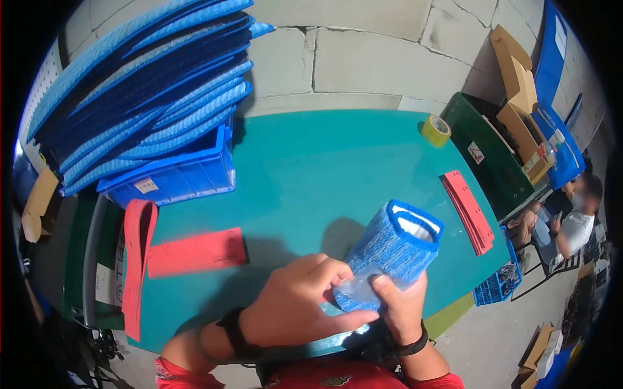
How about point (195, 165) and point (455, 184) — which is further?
point (455, 184)

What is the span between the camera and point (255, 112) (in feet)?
1.698

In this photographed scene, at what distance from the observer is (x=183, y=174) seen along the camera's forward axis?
317mm

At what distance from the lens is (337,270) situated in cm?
18.7

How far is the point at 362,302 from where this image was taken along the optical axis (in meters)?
0.226

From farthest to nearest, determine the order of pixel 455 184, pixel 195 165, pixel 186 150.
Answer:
pixel 455 184, pixel 186 150, pixel 195 165

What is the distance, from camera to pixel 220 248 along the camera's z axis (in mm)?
316

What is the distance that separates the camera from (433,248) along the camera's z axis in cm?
17.6

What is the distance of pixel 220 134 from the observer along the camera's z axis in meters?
0.310

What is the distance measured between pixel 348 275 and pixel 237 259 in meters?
0.202

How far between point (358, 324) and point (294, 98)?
54.2cm

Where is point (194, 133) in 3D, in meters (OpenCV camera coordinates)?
(-0.238, -0.123, 0.322)

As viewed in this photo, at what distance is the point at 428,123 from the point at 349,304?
0.553m

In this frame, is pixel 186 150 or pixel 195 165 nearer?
pixel 195 165

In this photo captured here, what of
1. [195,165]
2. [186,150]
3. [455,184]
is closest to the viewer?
[195,165]

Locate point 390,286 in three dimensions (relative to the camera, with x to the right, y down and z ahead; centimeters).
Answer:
(8.2, 10.1, 19.6)

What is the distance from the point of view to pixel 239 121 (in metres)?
0.502

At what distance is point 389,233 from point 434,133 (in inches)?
19.11

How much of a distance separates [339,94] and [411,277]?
20.52 inches

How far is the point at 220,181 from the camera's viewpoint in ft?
1.216

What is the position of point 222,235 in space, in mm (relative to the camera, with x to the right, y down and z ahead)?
(-171, 71, 328)

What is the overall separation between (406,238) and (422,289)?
0.101 meters
